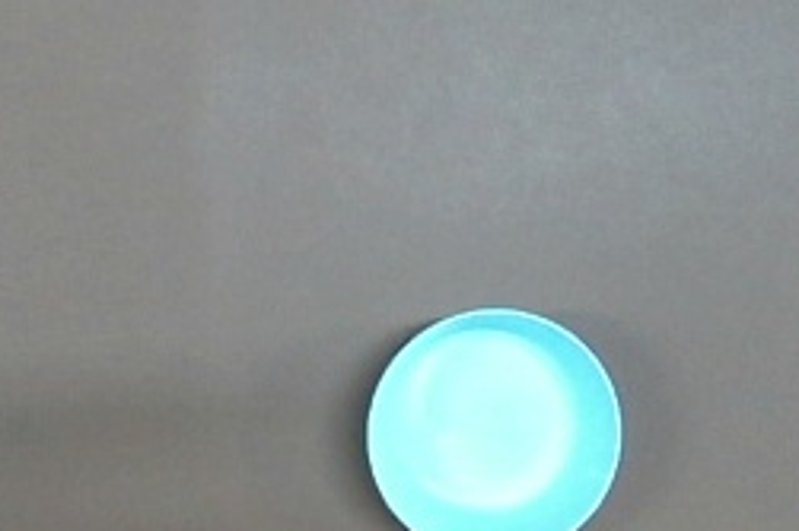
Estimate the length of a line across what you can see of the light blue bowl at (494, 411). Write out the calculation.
Real size ~ 12.1 cm
Edge pixels: (367, 434), (619, 434)
Size in the image = 619 - 367 = 252 px
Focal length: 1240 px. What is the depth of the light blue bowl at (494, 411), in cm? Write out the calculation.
Distance = focal length * real size / size in the image = 1240 * 12.1 / 252 = 59.5 cm
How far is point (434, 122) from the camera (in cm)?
60.2
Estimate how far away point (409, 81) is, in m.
0.599
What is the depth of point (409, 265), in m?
0.610
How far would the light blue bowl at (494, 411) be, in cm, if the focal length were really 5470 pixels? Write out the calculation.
Distance = focal length * real size / size in the image = 5470 * 12.1 / 252 = 262.6 cm
